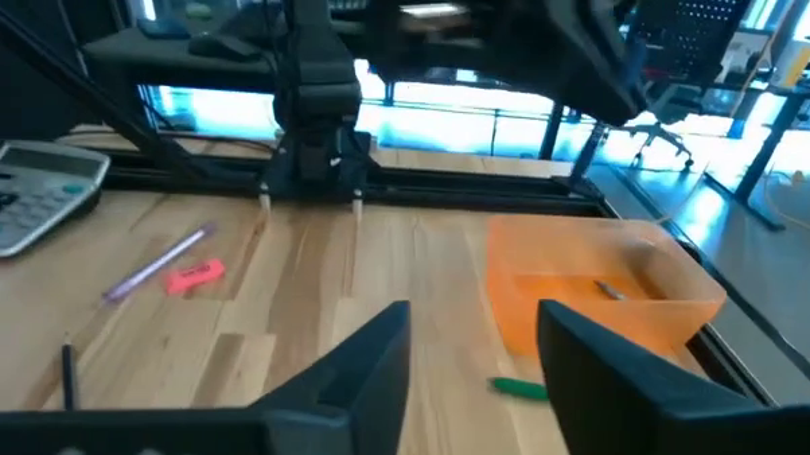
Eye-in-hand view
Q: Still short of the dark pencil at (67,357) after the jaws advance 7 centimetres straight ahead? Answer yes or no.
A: Yes
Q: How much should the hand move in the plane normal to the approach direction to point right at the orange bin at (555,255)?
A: Right 11.0 centimetres, down 11.4 centimetres
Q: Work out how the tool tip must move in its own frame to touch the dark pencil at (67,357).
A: Left 27.1 centimetres, down 12.5 centimetres, forward 15.8 centimetres
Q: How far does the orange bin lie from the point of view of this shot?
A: 45.3 centimetres
